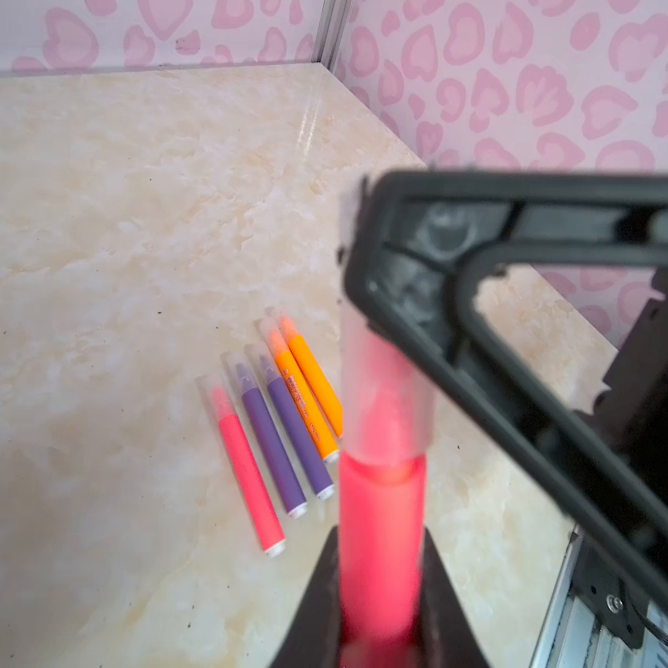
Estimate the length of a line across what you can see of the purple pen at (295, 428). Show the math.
Actual span ≈ 13.7 cm
Edges: (255, 345), (328, 497)
Apparent span = √((328 - 255)² + (497 - 345)²) = 169 px
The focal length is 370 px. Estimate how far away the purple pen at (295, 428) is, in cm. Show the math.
Depth = focal length × actual span / apparent span = 370 × 13.7 / 169 = 30.0 cm
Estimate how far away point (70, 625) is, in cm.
20.7
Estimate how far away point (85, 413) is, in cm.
26.1
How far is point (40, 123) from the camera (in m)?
0.37
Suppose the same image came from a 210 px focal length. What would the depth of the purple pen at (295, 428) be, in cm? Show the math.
Depth = focal length × actual span / apparent span = 210 × 13.7 / 169 = 17.0 cm
